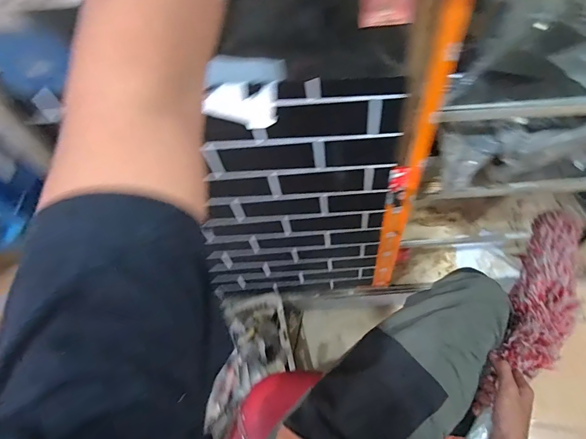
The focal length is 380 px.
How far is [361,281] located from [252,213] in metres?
0.430

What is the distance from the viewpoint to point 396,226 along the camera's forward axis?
72.2cm

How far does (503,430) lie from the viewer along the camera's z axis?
0.448 metres

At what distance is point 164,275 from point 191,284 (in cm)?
1.6

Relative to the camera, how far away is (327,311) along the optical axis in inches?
43.69

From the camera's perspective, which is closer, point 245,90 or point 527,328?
point 245,90

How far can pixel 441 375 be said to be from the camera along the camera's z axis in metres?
0.479

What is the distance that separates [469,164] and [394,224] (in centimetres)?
19.0

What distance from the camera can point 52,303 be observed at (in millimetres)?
158

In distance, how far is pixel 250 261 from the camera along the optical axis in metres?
0.880

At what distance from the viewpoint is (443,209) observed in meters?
1.160

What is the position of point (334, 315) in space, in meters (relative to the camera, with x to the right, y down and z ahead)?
(0.127, 0.281, 1.102)

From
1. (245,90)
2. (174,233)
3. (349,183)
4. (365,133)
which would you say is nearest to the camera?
(174,233)

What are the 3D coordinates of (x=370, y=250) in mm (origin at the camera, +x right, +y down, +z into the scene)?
(175, 68, 824)

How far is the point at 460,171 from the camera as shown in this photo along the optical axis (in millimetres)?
582

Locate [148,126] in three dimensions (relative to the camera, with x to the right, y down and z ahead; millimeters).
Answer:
(-66, -44, 186)

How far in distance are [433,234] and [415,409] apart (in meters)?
0.738

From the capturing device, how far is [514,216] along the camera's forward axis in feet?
3.583

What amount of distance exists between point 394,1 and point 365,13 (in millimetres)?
29

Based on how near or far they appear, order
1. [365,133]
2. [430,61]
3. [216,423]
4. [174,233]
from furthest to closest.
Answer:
[216,423], [365,133], [430,61], [174,233]

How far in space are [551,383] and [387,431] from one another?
30.77 inches

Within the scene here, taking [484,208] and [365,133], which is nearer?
[365,133]

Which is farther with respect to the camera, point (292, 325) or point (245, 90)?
point (292, 325)
